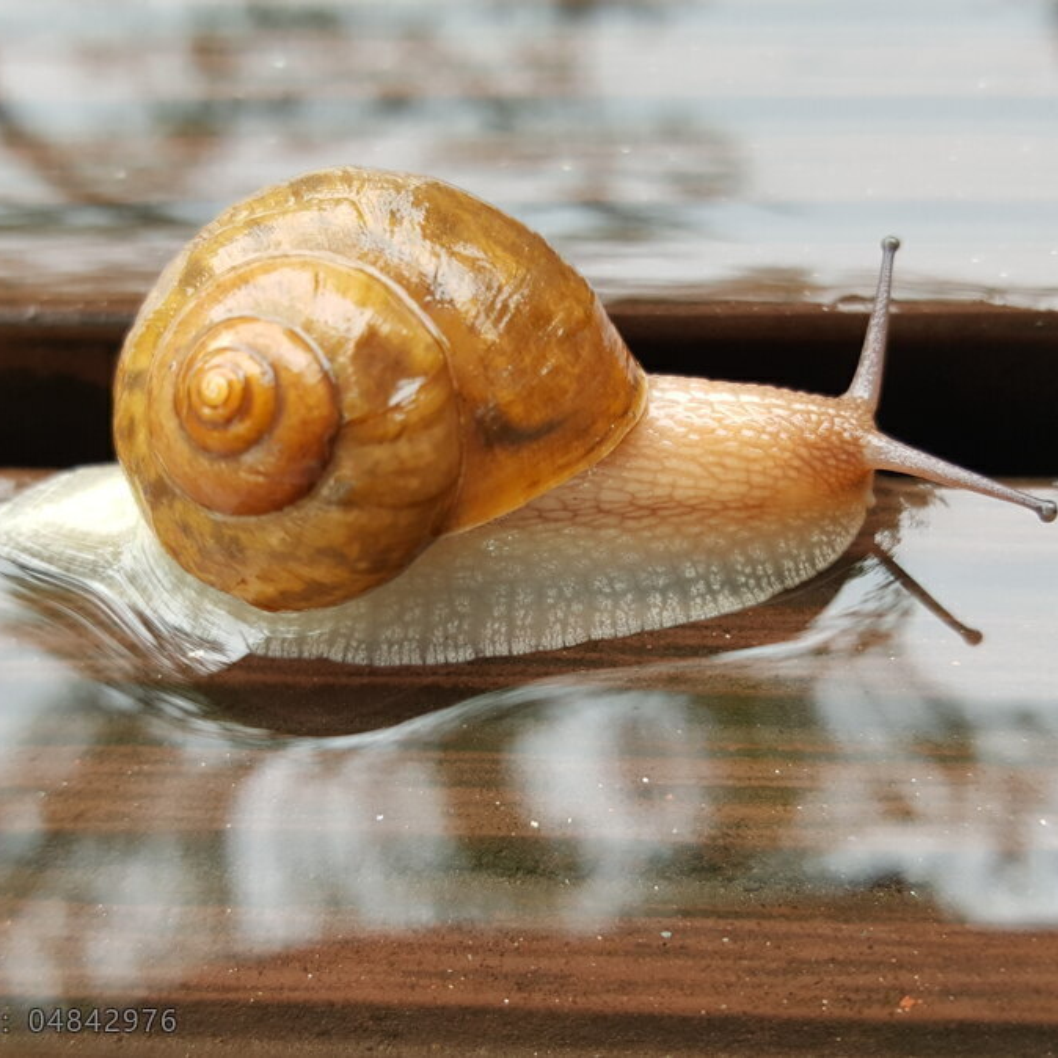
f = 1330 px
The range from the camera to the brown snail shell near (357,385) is 0.050m.
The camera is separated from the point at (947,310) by 0.060m.
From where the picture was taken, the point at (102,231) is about 0.066m away.
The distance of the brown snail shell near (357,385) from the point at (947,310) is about 0.028m.
